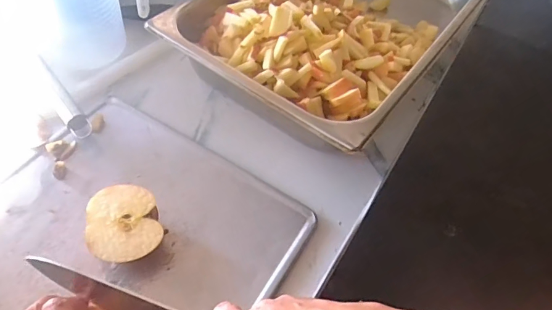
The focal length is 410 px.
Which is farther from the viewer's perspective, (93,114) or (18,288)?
(93,114)

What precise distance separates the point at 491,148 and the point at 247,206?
1335mm

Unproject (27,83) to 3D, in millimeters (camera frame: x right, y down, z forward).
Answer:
(-336, -98, 554)

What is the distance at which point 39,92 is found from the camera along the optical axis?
547mm

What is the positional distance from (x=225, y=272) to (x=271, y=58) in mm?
254

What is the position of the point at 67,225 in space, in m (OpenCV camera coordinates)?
(-0.226, 0.076, 0.453)

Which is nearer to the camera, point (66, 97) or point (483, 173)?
point (66, 97)

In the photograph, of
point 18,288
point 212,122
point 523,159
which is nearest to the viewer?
point 18,288

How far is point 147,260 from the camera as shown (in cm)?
44.1

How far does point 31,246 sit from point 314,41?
0.395 m

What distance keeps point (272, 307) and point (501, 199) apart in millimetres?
1461

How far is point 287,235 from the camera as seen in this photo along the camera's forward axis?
1.509ft

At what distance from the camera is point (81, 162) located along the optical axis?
1.643 feet

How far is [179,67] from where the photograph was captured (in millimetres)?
605

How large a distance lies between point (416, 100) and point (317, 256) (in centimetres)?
29.4

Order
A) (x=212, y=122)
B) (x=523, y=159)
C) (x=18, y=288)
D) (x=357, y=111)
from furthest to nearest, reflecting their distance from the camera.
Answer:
(x=523, y=159) → (x=212, y=122) → (x=357, y=111) → (x=18, y=288)

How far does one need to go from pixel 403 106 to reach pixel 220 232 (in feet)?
1.082

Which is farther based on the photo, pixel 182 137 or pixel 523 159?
pixel 523 159

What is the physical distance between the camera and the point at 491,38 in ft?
4.886

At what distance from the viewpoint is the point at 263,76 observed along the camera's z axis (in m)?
0.503

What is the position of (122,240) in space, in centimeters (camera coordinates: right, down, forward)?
(-15.2, 8.4, 41.5)

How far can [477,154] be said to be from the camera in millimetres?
1554

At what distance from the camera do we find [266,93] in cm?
46.9
